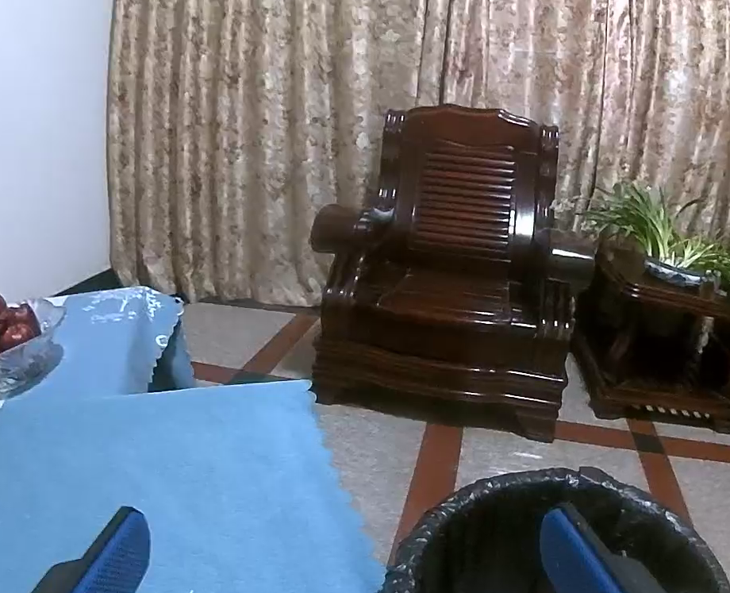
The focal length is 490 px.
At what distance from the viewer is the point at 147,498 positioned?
460mm

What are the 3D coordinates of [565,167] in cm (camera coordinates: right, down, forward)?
(85.2, -57.1, 191.9)

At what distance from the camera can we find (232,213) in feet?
7.708

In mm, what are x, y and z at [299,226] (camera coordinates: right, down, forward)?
(-311, -340, 2324)

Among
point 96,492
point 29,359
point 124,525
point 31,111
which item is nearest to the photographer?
point 124,525

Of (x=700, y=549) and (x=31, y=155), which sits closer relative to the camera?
(x=700, y=549)

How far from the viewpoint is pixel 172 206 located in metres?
2.396

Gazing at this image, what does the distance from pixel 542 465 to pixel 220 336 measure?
56.12 inches

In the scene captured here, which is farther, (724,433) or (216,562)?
(724,433)

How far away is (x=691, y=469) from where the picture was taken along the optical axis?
1246 mm

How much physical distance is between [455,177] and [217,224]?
120.3 centimetres

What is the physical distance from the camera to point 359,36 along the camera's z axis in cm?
194.7

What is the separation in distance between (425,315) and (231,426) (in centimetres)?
89.7

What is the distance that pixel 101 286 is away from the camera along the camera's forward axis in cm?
244.0

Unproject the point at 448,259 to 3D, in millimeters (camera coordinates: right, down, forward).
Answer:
(327, -150, 1891)

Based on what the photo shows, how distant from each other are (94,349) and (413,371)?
933mm

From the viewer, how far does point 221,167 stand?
2278mm

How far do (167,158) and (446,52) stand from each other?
1456 mm

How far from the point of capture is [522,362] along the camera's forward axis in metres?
1.381

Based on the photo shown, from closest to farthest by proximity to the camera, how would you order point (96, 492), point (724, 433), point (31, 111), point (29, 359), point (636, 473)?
1. point (96, 492)
2. point (29, 359)
3. point (636, 473)
4. point (724, 433)
5. point (31, 111)

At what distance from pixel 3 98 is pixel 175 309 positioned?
153.3 centimetres

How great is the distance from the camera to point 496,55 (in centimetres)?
184.2

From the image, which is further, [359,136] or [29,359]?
[359,136]
